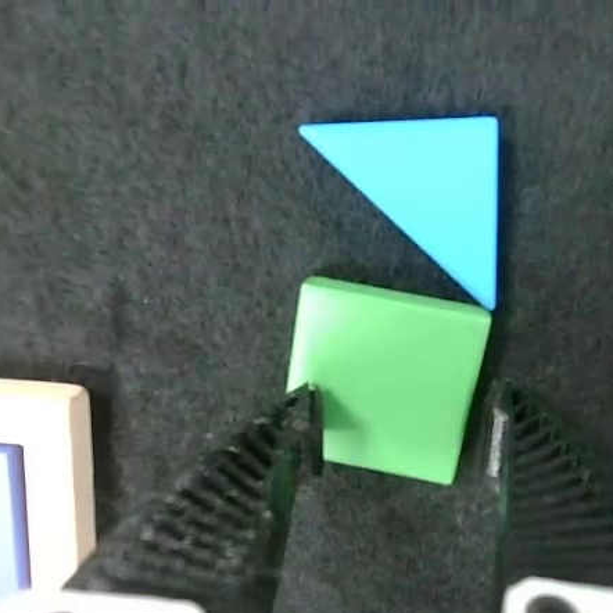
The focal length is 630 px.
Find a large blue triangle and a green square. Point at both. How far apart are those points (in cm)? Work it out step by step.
Large blue triangle: pixel (430, 172), depth ≈ 11.0 cm
Green square: pixel (393, 357), depth ≈ 11.8 cm
Gap across the image ≈ 3.3 cm
Depth gap = 11.8 - 11.0 = 0.8 cm
Straight-line distance = sqrt(gap across the image^2 + depth gap^2) = sqrt(3.3^2 + 0.8^2) = 3.4 cm
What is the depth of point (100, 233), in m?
0.122
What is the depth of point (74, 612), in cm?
7.5
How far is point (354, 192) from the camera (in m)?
0.119
